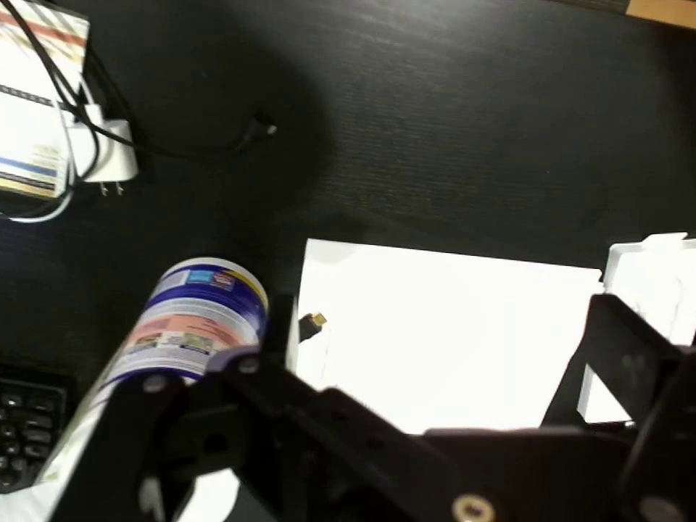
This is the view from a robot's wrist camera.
Operator: Is the white box seen at x=664, y=283 out past 90 cm from the camera? Return a boolean.
Robot: false
Operator: Tell me if the spot at x=278, y=325 is beyond 20 cm from the camera. Return a boolean.
Robot: false
Operator: Which has more distance from the camera: the spot at x=133, y=402 or the spot at x=299, y=136?
Robot: spot at x=299, y=136
Operator: closer one? the spot at x=29, y=72 / the spot at x=53, y=402
Robot: spot at x=29, y=72
Operator: How far away from the viewer does the spot at x=143, y=235 sit? Use centimetres. Digits only.
Robot: 47.0
Operator: how far apart the spot at x=133, y=402 and the spot at x=143, y=235
Use centimetres. Digits only.
Robot: 39.9
